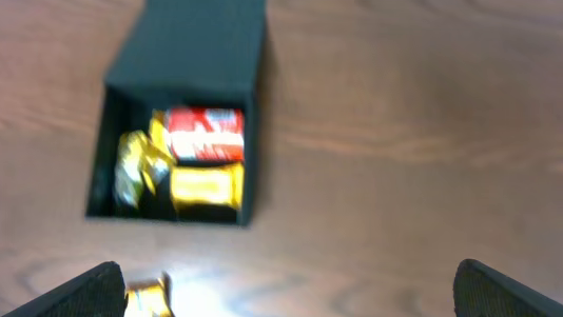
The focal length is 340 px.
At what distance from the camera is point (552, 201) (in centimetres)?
48.7

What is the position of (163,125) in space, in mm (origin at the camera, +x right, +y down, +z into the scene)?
(-163, -45, 477)

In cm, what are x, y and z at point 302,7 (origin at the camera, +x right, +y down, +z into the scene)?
(3.3, -24.5, 55.6)

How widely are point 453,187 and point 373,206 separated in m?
0.12

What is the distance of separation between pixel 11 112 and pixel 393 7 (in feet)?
2.05

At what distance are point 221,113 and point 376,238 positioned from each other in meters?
0.28

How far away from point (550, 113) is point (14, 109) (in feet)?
2.71

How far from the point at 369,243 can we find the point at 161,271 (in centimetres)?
29.5

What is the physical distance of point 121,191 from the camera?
0.46 metres

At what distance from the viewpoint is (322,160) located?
506 millimetres

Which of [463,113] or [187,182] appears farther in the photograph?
[463,113]

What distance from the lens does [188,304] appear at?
47.0 cm

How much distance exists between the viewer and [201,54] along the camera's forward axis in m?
0.48

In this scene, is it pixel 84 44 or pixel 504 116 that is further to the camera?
pixel 84 44

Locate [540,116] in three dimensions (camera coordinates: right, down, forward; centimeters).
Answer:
(39.3, -6.4, 51.3)

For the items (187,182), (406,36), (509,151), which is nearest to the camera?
(187,182)

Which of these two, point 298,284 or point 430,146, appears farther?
point 430,146

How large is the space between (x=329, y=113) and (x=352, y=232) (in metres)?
0.18

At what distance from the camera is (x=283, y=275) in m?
0.47

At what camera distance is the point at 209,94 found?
18.18 inches

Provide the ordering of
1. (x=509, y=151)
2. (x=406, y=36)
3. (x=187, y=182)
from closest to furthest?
(x=187, y=182) < (x=509, y=151) < (x=406, y=36)

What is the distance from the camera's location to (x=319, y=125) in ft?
1.70

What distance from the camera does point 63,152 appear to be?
1.688 feet
